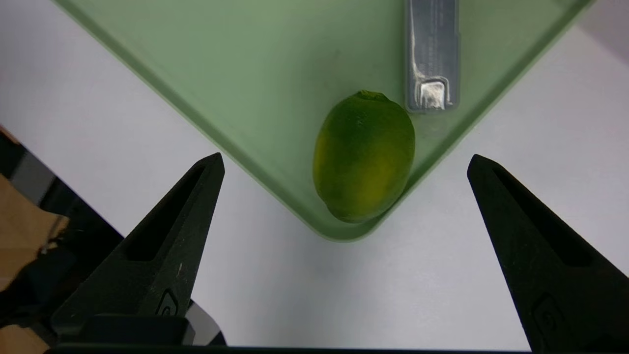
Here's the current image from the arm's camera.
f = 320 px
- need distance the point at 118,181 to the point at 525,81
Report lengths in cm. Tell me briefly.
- 34.8 cm or so.
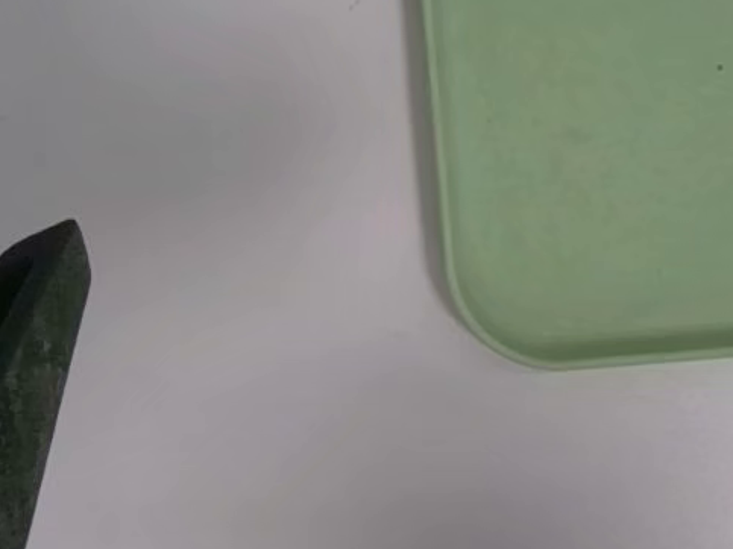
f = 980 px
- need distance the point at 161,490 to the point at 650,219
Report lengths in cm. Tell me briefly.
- 17.9 cm or so.
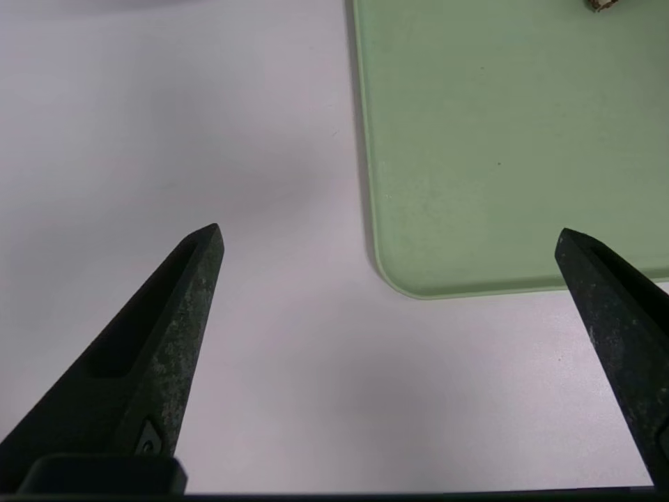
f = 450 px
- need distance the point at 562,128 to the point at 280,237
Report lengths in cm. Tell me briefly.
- 20.7 cm or so.
